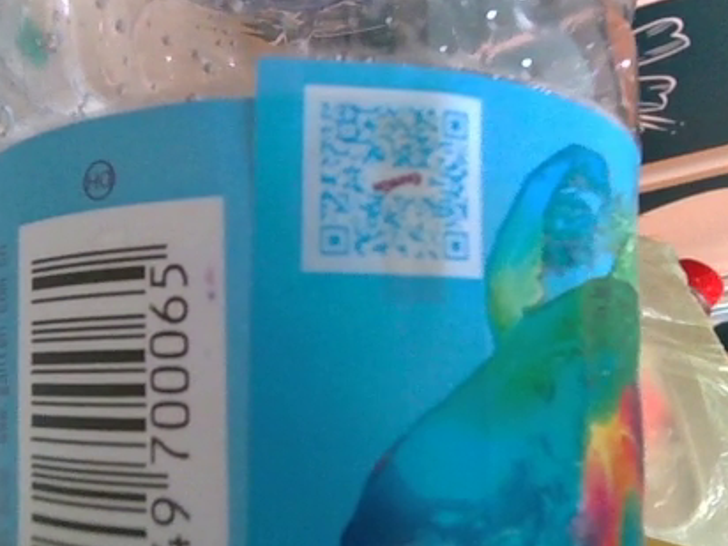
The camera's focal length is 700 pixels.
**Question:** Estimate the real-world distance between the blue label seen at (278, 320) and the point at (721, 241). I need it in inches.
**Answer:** 29.4 in.

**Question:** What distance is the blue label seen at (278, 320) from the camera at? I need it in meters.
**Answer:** 0.052 m.

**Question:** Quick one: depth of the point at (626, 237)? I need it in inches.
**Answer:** 2.6 in.

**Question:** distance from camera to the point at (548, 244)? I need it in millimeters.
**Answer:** 59 mm.

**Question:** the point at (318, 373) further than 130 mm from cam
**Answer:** No.

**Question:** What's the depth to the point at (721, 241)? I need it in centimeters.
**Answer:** 70.9 cm.

